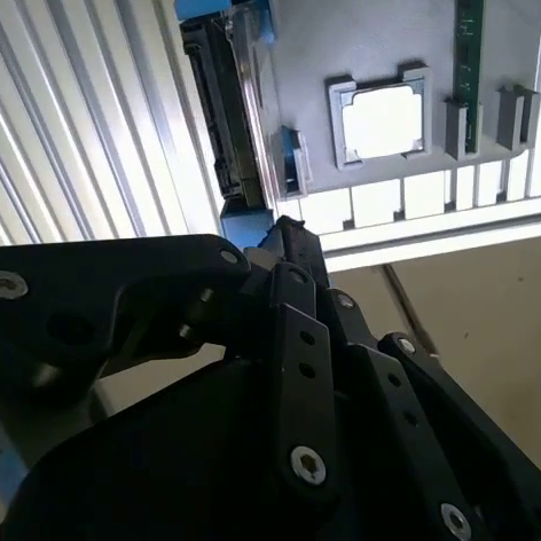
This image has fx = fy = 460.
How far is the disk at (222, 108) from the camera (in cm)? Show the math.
Actual size: about 6.6 cm
Opposite edges: (201, 17), (246, 210)
Size in the image = sqrt((246 - 201)^2 + (210 - 17)^2) = 198 px
Distance from the camera = focal length * actual size / size in the image = 460 * 6.6 / 198 = 15.3 cm
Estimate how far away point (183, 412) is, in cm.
7.4
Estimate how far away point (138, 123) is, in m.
0.305
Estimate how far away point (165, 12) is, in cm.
27.1
